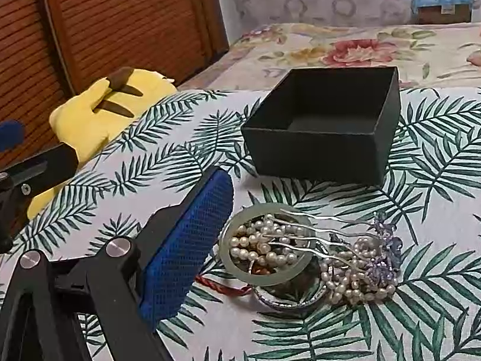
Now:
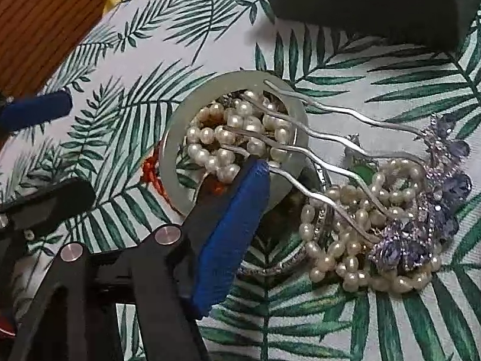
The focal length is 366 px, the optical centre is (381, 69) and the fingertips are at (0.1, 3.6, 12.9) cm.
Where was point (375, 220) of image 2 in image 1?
[361, 265]
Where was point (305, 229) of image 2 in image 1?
[325, 275]
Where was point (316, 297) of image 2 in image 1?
[335, 314]
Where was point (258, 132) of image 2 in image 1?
[283, 234]
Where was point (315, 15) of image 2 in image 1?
[287, 171]
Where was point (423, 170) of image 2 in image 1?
[377, 240]
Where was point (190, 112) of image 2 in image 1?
[231, 233]
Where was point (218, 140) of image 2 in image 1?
[253, 243]
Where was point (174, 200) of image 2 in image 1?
[220, 286]
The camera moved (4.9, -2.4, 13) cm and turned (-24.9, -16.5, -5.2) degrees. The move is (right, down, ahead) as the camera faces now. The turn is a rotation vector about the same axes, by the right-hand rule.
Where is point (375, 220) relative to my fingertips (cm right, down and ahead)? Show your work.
Match in image 1: (361, 265)
Lens distortion: too large to triangulate
Depth ≈ 11.8 cm
Right of the camera ≈ -0.2 cm
Down from the camera ≈ 5.2 cm
From the fingertips = (right, down, depth) - fingertips = (-0.2, 5.2, 11.8) - (0.1, 3.6, 12.9) = (-0.3, 1.6, -1.1) cm
Would the fingertips close on that exact spot? maybe
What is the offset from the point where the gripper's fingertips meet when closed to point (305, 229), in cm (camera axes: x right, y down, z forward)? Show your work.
Match in image 1: (325, 275)
Lens distortion: too large to triangulate
Depth ≈ 11.7 cm
Right of the camera ≈ -2.7 cm
Down from the camera ≈ 5.6 cm
From the fingertips = (right, down, depth) - fingertips = (-2.7, 5.6, 11.7) - (0.1, 3.6, 12.9) = (-2.8, 2.0, -1.2) cm
Would the fingertips close on that exact spot? maybe
